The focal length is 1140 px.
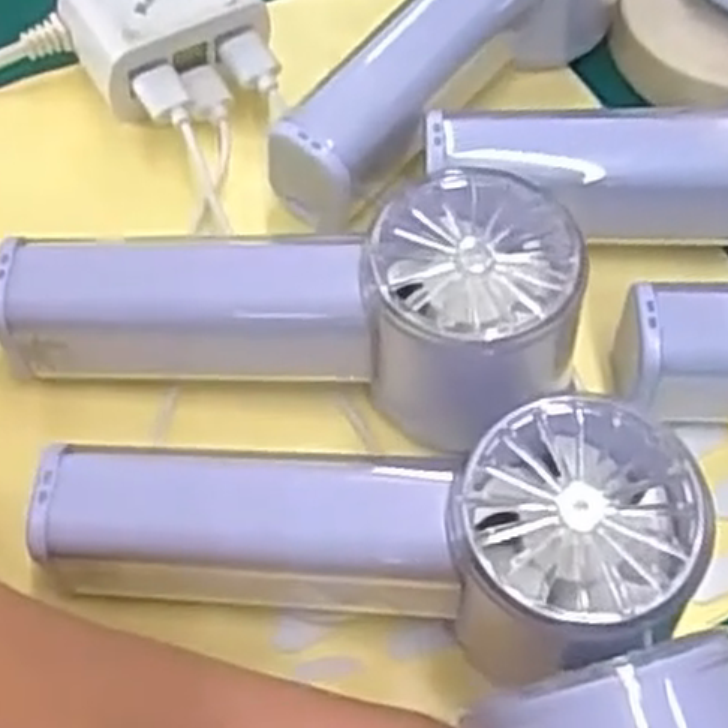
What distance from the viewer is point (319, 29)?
41.6 centimetres

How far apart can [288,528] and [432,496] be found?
0.111 ft

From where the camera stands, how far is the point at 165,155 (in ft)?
1.20

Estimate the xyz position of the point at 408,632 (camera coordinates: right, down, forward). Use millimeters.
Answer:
(11, 68, 294)

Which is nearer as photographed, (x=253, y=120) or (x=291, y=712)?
(x=291, y=712)

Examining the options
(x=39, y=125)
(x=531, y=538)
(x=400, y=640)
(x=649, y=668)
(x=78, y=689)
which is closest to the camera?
(x=649, y=668)

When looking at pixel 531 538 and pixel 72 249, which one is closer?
pixel 531 538

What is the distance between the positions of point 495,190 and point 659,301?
54 mm

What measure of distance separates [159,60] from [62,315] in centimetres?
10.1

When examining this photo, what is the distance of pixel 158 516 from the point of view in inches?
10.51

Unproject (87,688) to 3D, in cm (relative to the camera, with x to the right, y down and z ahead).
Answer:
(-5.4, 6.3, 22.5)

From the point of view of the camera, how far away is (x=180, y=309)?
29.5 centimetres

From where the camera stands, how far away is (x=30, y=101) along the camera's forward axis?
1.220 ft

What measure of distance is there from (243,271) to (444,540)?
3.53 inches

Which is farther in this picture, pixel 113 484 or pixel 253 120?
pixel 253 120

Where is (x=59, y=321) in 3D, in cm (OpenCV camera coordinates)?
(-8.0, -1.1, 29.7)

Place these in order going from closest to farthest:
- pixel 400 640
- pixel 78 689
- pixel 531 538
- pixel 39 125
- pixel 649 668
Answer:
1. pixel 649 668
2. pixel 78 689
3. pixel 531 538
4. pixel 400 640
5. pixel 39 125

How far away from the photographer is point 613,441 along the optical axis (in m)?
0.27

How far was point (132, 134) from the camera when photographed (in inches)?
14.58

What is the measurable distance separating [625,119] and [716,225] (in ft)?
0.14

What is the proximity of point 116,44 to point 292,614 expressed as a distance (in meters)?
0.18

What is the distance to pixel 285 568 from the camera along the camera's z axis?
267 mm

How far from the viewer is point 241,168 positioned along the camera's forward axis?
1.244 ft
